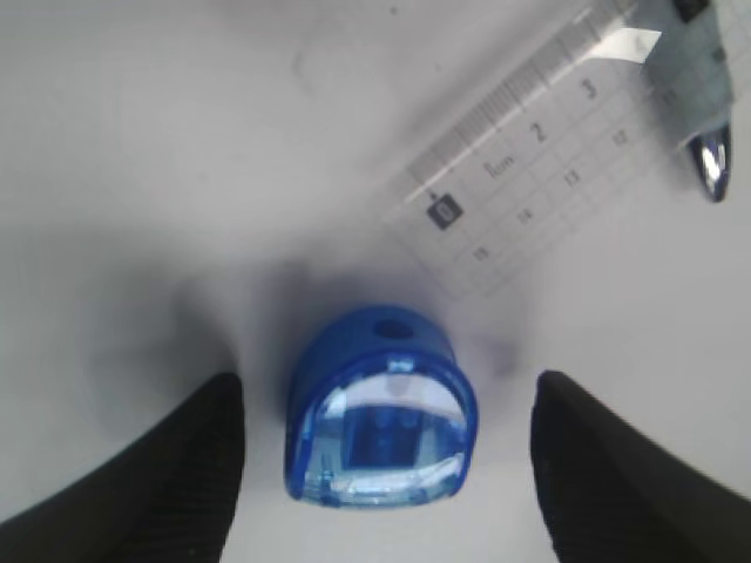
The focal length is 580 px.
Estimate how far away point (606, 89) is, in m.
0.101
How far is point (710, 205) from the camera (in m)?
0.117
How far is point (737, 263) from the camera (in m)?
0.124
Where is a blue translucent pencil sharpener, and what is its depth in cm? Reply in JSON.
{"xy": [381, 415], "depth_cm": 10.5}
